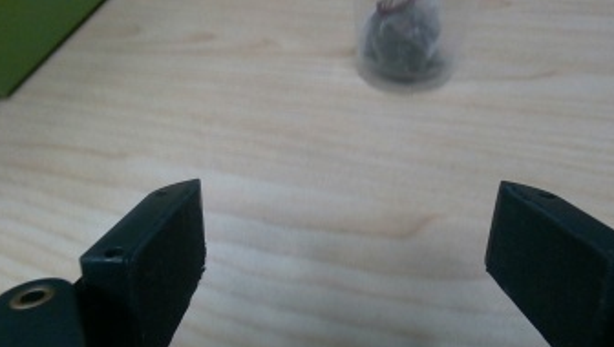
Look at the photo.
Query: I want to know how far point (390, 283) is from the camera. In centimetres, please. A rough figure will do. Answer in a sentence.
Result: The z-distance from the camera to point (390, 283) is 13 centimetres.
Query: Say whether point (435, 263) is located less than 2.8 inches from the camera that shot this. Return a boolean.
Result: false
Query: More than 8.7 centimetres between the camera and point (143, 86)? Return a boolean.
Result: true
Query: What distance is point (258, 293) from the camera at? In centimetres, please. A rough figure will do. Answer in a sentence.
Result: From the lens, point (258, 293) is about 13 centimetres away.
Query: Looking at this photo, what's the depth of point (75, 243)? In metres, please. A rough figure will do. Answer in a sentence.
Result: From where the picture was taken, point (75, 243) is about 0.15 metres away.
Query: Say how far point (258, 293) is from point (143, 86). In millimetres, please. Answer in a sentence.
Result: Point (258, 293) and point (143, 86) sit about 133 millimetres from each other.
